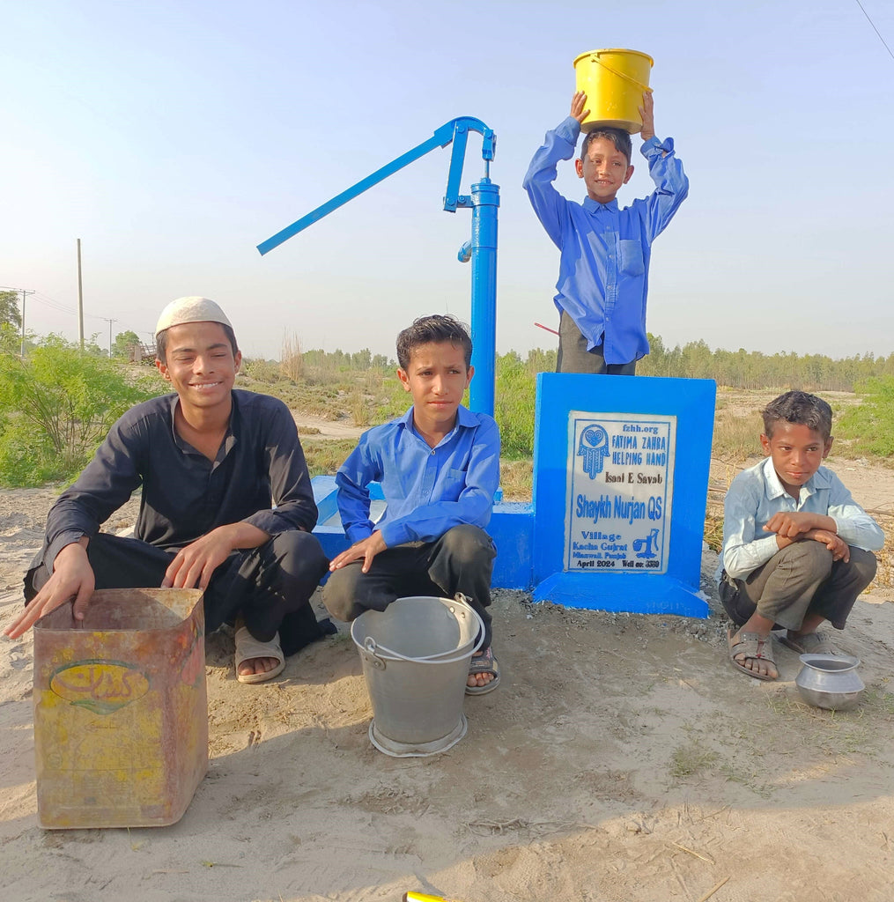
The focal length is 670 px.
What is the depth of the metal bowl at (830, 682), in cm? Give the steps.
Edges: (795, 682), (863, 682)
True size ≈ 24.0 cm
Size in pixels = 863 - 795 = 68 px
Depth = focal length · true size / size in pixels = 670 · 24.0 / 68 = 236.5 cm
